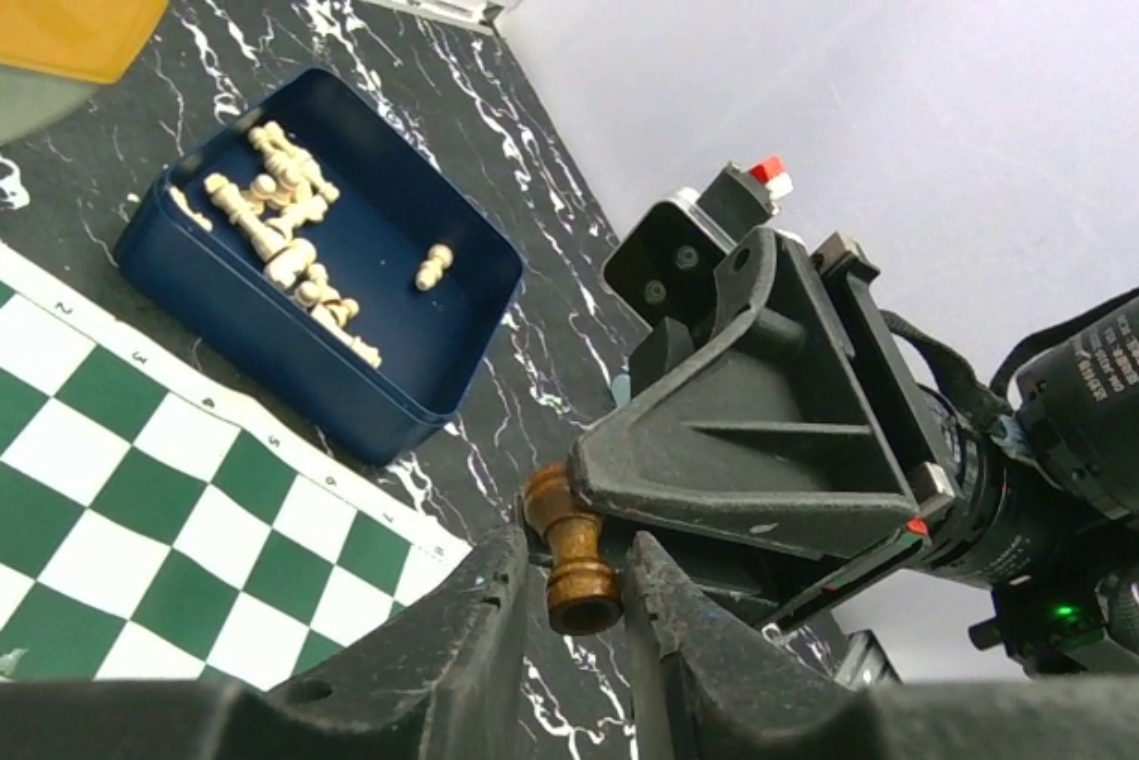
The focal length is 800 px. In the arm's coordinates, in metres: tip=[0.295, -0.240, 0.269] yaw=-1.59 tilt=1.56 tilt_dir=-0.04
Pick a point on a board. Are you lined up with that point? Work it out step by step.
Board: pixel (84, 526)
Going straight down, the gripper lands at: (571, 546)
Gap right in the picture ≈ -0.041 m
Gap up in the picture ≈ 0.101 m
Picture right, in the arm's axes = (cos(yaw), sin(yaw)) = (cos(-1.59), sin(-1.59)) = (-0.019, -1.000)
Picture up, in the arm's axes = (-sin(yaw), cos(yaw)) = (1.000, -0.019)
Move = gap right × picture right + gap up × picture up = -0.041 × (-0.019, -1.000) + 0.101 × (1.000, -0.019) = (0.102, 0.039) m
Target = tip + move = (0.295, -0.240) + (0.102, 0.039) = (0.397, -0.201) m
Distance to move = √(0.102² + 0.039²) = 0.109 m
Lined up (within 0.02 m)? 0.109 ≥ 0.02, so no
